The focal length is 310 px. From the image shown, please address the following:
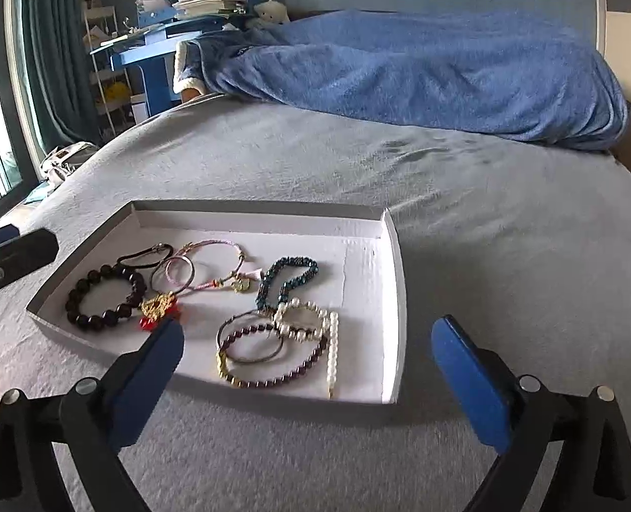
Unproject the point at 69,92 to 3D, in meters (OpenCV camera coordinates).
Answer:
(-1.521, -0.986, 1.256)

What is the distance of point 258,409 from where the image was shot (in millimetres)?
162

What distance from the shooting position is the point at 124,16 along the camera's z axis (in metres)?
1.295

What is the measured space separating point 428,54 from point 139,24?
1.682 metres

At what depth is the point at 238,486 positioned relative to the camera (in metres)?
0.133

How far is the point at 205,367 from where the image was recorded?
0.194 metres

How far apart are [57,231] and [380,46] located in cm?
96.2

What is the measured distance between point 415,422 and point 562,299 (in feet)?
0.636

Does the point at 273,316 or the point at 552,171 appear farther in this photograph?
the point at 552,171

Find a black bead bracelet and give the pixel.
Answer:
[104,296]

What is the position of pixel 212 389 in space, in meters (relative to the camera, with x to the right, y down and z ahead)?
(-0.056, 0.074, 0.153)

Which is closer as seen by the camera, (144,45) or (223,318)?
(223,318)

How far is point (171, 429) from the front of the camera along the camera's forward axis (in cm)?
15.7

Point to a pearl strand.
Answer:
(309, 323)

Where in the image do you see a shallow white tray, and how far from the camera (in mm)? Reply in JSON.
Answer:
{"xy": [392, 288], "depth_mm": 216}

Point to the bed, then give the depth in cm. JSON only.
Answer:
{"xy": [510, 258], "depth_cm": 27.7}

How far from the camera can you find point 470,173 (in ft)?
1.432

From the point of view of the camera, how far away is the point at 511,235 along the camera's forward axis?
0.308 meters

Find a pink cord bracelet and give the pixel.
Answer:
(213,266)

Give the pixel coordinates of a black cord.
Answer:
[145, 254]

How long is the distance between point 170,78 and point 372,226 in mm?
1961

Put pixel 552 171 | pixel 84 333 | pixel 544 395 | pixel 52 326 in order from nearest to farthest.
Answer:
pixel 544 395, pixel 52 326, pixel 84 333, pixel 552 171

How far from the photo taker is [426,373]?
18.9 centimetres
